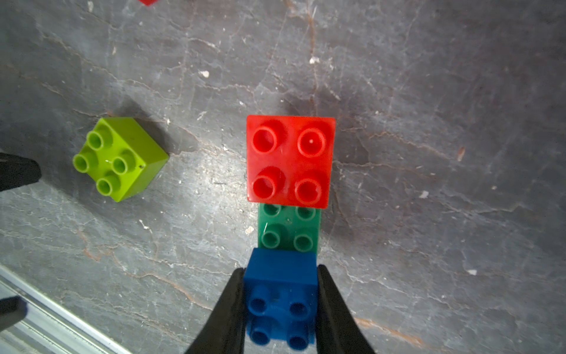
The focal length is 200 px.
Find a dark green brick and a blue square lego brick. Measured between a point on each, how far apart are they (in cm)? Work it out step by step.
Dark green brick: at (287, 225), depth ≈ 9.6 cm
Blue square lego brick: at (280, 277), depth ≈ 8.4 cm
Difference across the image ≈ 1.8 cm
Depth difference = 9.6 - 8.4 = 1.2 cm
Straight-line distance = sqrt(difference across the image^2 + depth difference^2) = sqrt(1.8^2 + 1.2^2) = 2.2 cm
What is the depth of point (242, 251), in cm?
13.0
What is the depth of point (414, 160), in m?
0.103
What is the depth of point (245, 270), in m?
0.093
